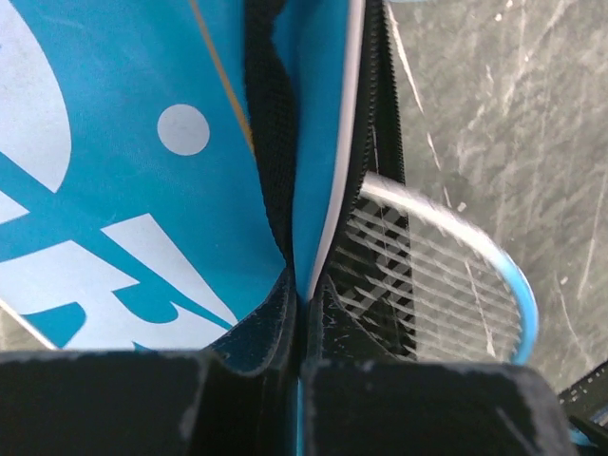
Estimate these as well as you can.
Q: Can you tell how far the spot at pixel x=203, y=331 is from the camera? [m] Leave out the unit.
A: 0.26
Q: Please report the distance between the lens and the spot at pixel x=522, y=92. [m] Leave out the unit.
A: 0.27
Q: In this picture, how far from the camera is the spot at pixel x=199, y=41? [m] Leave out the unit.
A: 0.20
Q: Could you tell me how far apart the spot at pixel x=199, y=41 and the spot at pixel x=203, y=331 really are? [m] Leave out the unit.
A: 0.17
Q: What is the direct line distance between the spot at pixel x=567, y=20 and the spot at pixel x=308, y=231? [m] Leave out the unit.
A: 0.26
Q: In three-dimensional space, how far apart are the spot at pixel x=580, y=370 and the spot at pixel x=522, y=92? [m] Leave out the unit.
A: 0.30
